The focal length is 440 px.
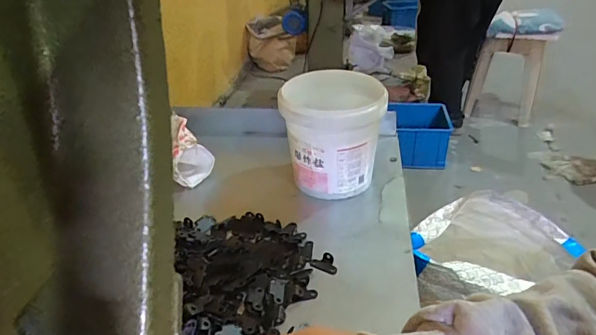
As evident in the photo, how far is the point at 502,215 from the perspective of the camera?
90.7 centimetres

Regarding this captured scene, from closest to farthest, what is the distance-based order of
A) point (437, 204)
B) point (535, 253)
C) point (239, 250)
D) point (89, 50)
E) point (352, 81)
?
1. point (89, 50)
2. point (239, 250)
3. point (352, 81)
4. point (535, 253)
5. point (437, 204)

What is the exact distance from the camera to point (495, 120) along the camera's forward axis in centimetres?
248.0

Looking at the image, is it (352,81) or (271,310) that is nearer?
(271,310)

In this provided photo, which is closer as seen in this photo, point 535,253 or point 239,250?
point 239,250

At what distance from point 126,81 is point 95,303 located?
60 millimetres

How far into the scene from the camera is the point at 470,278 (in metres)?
0.697

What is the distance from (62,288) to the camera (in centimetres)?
12.1

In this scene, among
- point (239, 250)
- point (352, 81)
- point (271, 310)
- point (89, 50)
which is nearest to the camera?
point (89, 50)

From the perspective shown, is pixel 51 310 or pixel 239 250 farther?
pixel 239 250

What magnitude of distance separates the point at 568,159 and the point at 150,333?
2.288 m

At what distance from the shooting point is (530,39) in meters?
2.030

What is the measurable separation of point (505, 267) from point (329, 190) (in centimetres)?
64.9

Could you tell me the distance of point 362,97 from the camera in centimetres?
56.3

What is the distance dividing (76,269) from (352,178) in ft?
1.380

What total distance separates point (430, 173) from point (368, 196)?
167.6cm

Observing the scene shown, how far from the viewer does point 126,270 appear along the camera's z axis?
0.119m

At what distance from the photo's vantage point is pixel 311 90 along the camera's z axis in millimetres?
568

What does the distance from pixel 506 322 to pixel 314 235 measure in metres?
0.242

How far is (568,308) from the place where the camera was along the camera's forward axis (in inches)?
11.06

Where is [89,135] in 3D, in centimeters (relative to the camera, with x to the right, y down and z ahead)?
(-5.6, -0.9, 12.1)

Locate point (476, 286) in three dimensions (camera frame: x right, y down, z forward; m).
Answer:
(0.289, 0.194, 0.701)

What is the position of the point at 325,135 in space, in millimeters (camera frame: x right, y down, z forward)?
(30, -35, 476)
